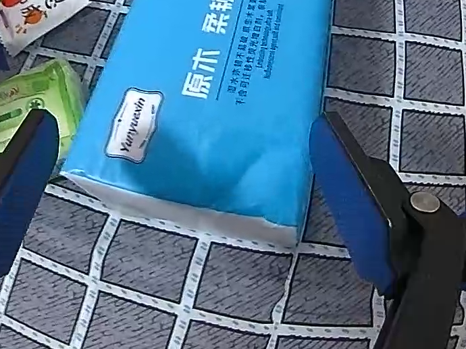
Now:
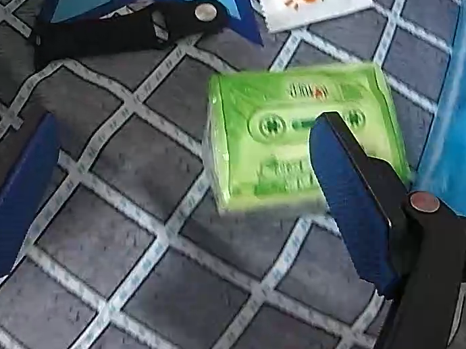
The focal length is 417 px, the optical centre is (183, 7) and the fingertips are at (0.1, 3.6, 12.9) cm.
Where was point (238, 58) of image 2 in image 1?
out of view
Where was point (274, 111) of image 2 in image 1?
out of view
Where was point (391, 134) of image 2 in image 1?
[67, 108]
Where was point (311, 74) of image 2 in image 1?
[12, 81]
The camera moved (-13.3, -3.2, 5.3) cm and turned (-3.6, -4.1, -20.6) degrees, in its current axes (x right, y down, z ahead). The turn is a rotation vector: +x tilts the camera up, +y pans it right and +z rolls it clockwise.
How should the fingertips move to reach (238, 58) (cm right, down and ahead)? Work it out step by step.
In image 1: out of view, so can't triangulate
Depth by eye ≈ 19.1 cm
Right of the camera = (x - centre x) × depth / focal length = (238 - 183) × 19.1 / 417 = 2.5 cm
Down from the camera = (y - centre y) × depth / focal length = (58 - 7) × 19.1 / 417 = 2.3 cm
From the fingertips = (right, down, depth) - fingertips = (2.5, 2.3, 19.1) - (0.1, 3.6, 12.9) = (2.4, -1.3, 6.2) cm
Between the fingers? no
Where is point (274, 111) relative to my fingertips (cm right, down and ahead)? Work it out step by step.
In image 1: out of view, so can't triangulate
Depth by eye ≈ 14.7 cm
Right of the camera ≈ 3.3 cm
Down from the camera ≈ 3.8 cm
From the fingertips = (right, down, depth) - fingertips = (3.3, 3.8, 14.7) - (0.1, 3.6, 12.9) = (3.2, 0.2, 1.8) cm
Between the fingers? no
